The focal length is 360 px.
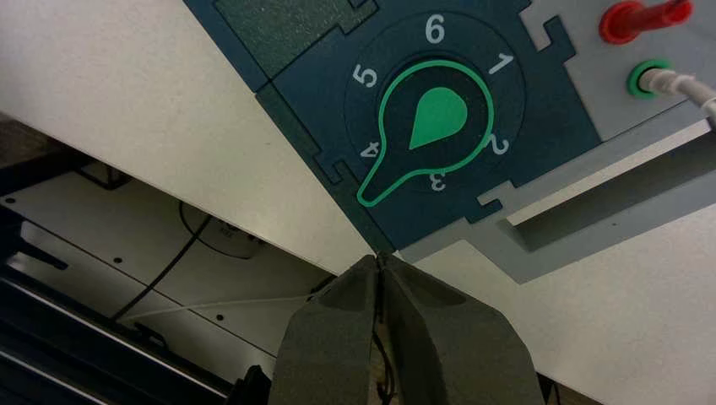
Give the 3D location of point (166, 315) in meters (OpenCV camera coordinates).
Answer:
(-0.229, 0.137, 0.432)

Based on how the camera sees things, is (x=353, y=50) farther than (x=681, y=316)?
No

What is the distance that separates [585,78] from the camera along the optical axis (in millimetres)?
134

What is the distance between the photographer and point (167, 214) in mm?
542

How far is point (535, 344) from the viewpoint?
0.296 metres

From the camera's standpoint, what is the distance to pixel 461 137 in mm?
135

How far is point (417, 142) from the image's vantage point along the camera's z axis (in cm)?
14.1

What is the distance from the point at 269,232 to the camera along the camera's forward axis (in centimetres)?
28.8

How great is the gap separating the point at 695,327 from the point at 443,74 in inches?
11.62

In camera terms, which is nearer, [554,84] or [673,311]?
[554,84]

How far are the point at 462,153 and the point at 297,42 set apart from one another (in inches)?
3.14

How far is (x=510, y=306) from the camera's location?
284 mm

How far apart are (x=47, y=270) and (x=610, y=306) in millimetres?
541

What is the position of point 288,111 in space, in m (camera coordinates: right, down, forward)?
(-0.029, -0.040, 0.158)

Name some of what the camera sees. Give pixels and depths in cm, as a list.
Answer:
- knob (436, 119): 13.2 cm

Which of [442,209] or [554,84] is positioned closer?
[554,84]

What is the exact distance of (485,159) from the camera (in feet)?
0.500

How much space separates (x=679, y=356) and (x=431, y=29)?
12.72 inches
